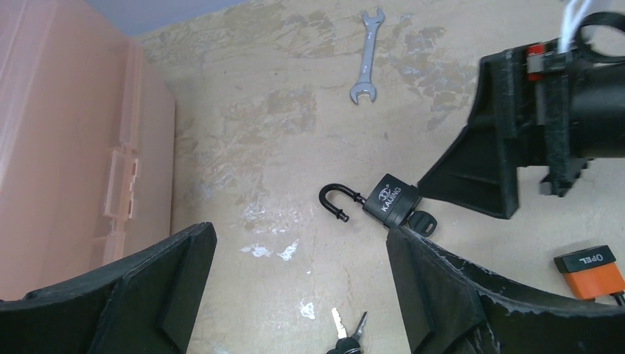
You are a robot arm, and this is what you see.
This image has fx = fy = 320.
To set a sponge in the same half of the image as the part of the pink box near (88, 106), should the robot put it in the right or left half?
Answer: Left
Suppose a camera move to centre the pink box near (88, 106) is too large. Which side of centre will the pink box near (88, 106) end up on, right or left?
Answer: Right
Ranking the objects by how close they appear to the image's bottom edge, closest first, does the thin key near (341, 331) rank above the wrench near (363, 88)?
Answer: Yes
